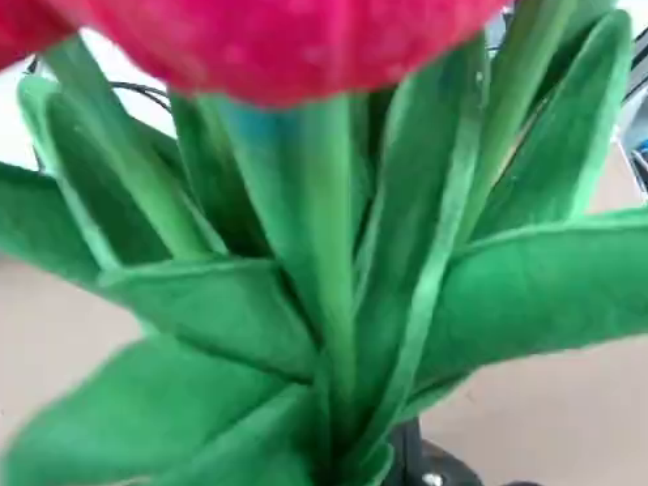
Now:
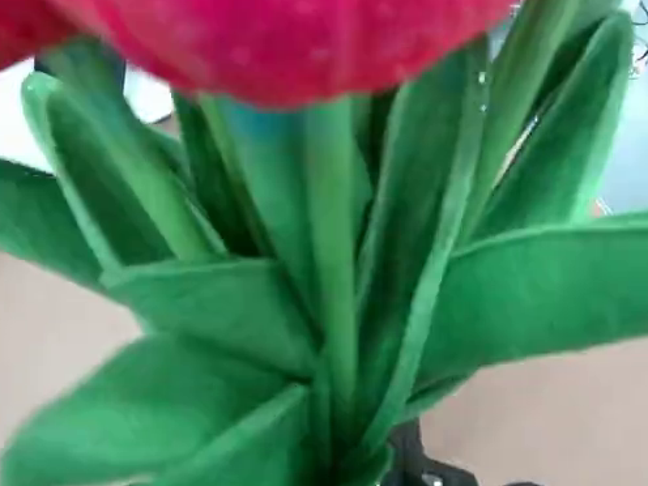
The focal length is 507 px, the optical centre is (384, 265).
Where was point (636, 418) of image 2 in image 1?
out of view
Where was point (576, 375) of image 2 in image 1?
[635, 460]
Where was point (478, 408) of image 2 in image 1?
[548, 458]
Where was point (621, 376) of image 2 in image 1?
out of view
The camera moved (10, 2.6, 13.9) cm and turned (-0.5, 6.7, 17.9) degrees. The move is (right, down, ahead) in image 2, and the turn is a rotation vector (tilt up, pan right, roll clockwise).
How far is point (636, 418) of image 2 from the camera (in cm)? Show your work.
Match in image 1: out of view, so can't triangulate
Depth by eye ≈ 55.9 cm
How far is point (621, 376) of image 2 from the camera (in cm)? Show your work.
Match in image 1: out of view, so can't triangulate
Depth by eye ≈ 56.9 cm
